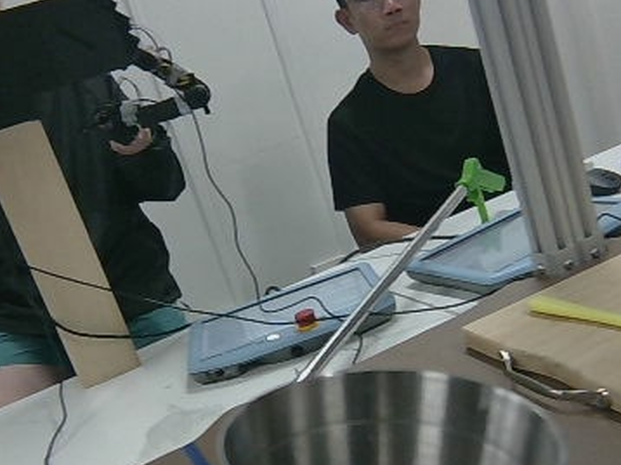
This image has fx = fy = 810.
* **nearer the camera, the surface at column 332, row 118 or the surface at column 399, row 283:** the surface at column 399, row 283
* **nearer the camera, the surface at column 271, row 104 or the surface at column 4, row 309:** the surface at column 4, row 309
* **nearer the camera, the surface at column 96, row 445 or the surface at column 380, row 363:** the surface at column 380, row 363
